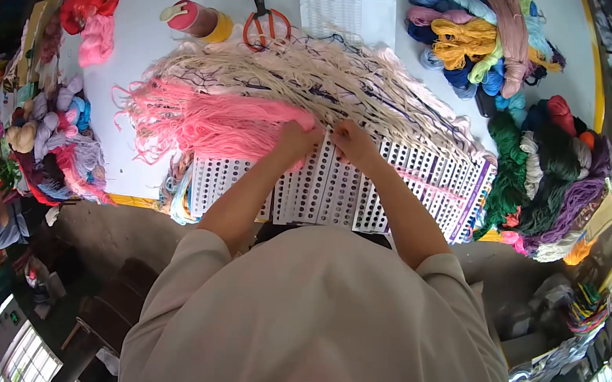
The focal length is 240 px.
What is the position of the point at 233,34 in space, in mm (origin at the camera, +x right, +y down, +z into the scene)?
(-171, -382, 467)

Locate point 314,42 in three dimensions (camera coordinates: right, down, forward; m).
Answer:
(0.020, -0.328, 0.452)

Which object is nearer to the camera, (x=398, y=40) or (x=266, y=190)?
(x=266, y=190)

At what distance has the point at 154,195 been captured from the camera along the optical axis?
2.268 feet

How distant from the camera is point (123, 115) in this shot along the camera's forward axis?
57.8 cm

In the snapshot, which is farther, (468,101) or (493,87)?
(468,101)

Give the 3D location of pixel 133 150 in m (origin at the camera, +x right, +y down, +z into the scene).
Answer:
(-0.566, -0.144, 0.625)

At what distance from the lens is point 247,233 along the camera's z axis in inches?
15.16

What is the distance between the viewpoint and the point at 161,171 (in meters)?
0.650

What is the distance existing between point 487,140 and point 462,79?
193 mm

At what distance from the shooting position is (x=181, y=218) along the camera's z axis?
2.086 ft

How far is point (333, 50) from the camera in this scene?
455 mm

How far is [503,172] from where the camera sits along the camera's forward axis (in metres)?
0.494

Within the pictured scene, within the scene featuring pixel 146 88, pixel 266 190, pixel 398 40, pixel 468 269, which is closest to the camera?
pixel 266 190

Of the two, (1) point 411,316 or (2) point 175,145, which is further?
(2) point 175,145

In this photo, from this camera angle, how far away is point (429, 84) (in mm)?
474

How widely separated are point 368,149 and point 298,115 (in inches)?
6.33

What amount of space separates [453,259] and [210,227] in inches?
14.92

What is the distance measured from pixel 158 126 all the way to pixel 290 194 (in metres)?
0.444

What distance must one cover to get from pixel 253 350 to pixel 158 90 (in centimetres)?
63.8

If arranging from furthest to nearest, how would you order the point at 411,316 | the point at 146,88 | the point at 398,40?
the point at 146,88 > the point at 398,40 > the point at 411,316

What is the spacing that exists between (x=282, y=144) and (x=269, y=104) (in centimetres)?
13.5

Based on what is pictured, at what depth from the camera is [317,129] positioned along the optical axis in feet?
1.586
